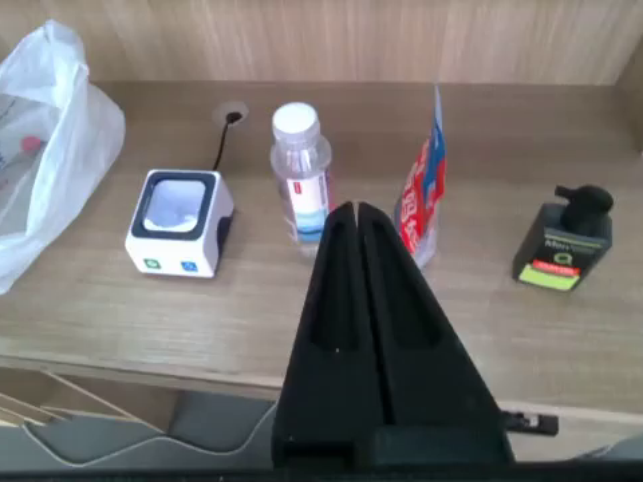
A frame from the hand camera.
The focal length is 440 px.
> For my depth test, please say which of the surface at <485, 103> and the surface at <259, 451> is the farther object.
The surface at <259, 451>
> For my depth test, please say which of the surface at <564, 379> and the surface at <513, 135> is the farther object.
The surface at <513, 135>
> Distance of the surface at <485, 103> relative to the surface at <101, 233>? I need it in centimetres.
~58.1 centimetres
> How far into the scene is the surface at <481, 190>, counting from the camera? I need it in centimetres.
~56.9 centimetres
> How distant is the surface at <513, 135> from the surface at <47, 331>? I need it in centimetres.
~65.3 centimetres
> What is the depth value of the surface at <101, 233>? I need it in centimetres.
~56.7 centimetres
> From where this photo was taken, how far away is the surface at <47, 331>? I need it in centimetres.
~49.8 centimetres
> The surface at <564, 379> and the surface at <259, 451>: distance? I need it in centimetres.
~87.0 centimetres
